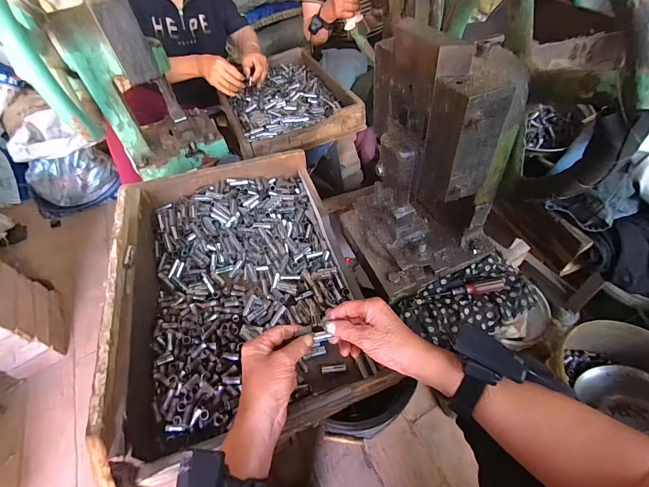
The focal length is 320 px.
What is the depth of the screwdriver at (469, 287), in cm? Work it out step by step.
Edge pixels: (425, 297), (505, 282)
Actual size across the view ≈ 13.7 cm
Apparent size = sqrt((505 - 425)^2 + (297 - 282)^2) = 81 px
Depth = focal length * actual size / apparent size = 320 * 13.7 / 81 = 54.1 cm
